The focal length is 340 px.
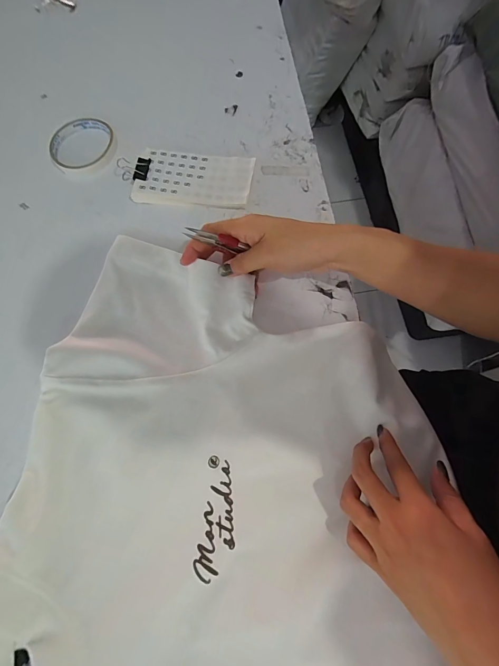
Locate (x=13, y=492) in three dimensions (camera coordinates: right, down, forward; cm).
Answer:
(-21.5, 14.5, 31.0)

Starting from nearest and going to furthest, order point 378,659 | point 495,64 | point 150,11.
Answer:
1. point 378,659
2. point 150,11
3. point 495,64

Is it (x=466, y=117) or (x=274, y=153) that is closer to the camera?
(x=274, y=153)

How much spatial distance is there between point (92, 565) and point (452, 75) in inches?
50.54

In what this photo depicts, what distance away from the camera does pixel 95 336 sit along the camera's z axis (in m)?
0.361

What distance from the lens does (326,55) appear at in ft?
3.707

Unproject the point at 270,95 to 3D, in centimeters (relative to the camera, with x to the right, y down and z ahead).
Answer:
(3.0, -33.0, 47.3)

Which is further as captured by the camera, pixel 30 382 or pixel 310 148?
pixel 310 148

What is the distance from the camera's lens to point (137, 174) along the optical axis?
0.417m

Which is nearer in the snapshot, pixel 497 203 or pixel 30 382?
pixel 30 382

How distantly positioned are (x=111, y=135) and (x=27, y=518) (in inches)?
17.65

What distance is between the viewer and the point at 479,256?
327 millimetres

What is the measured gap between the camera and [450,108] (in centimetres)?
92.2

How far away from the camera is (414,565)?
228 millimetres

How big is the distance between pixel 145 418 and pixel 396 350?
994 mm

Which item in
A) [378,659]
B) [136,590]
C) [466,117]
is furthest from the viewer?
[466,117]

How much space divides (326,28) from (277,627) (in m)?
1.447

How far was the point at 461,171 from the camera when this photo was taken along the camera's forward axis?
91.1cm

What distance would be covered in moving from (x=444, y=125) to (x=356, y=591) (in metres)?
1.116

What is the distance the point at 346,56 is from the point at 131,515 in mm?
1470

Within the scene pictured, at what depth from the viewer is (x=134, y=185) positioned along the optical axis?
41.5 centimetres

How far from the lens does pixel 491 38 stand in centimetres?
76.2

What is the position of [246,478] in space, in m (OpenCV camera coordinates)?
(-0.003, 0.137, 0.319)
